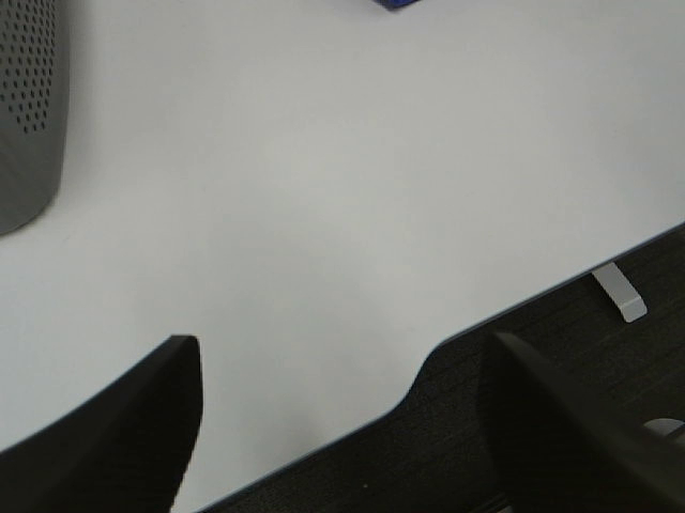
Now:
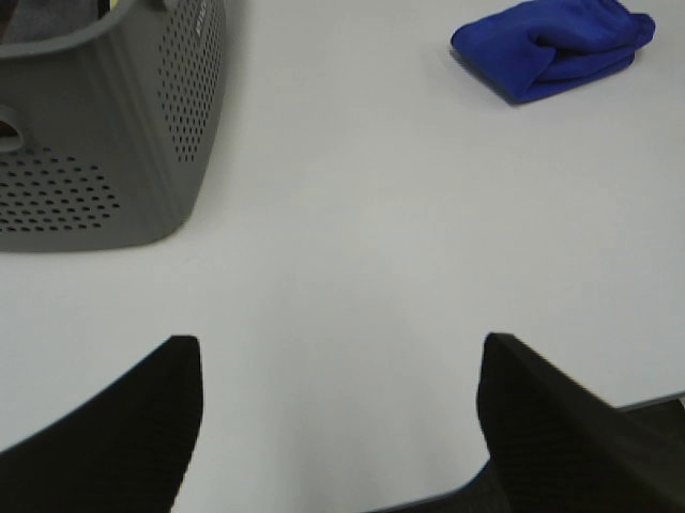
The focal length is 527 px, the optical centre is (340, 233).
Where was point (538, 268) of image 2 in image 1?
[436, 180]
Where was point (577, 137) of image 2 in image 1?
[457, 36]
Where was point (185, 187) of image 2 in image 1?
[42, 160]
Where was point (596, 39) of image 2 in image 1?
out of view
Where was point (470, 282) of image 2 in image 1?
[373, 207]
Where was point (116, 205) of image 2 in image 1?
out of view
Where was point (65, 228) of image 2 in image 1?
out of view
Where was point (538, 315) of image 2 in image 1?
[442, 227]
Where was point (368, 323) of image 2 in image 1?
[277, 269]
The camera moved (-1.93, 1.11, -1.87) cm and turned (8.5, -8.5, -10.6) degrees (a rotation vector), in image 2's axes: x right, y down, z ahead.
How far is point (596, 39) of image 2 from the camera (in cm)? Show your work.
Same point in image 1: out of view, so can't triangulate
Depth: about 51.0 cm
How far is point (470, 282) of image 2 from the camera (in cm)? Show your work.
Same point in image 1: (373, 207)
Lens distortion: small
Corrected for the turn = (373, 207) rotated by (-8.5, 8.5, 10.6) degrees = (450, 299)
Disparity in x = 450 - 470 = -20 px
Pixels from centre = 450 - 340 = 110 px
Depth = (focal length * move right - pixels from centre * move ahead) / disparity = (527 * (-1.93) - 110 * (-1.87)) / (-20) = (-1017.11 - (-205.7)) / (-20) = -811.41 / (-20) = 40.6 cm
